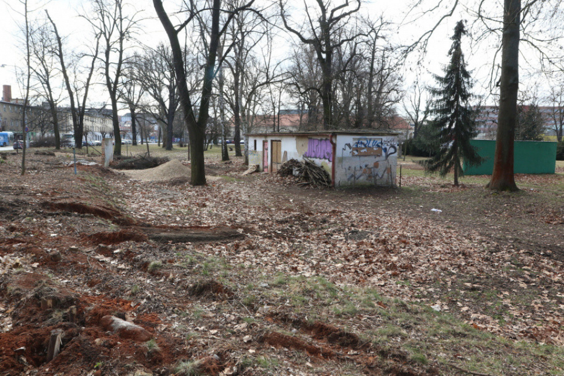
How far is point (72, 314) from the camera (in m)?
3.947
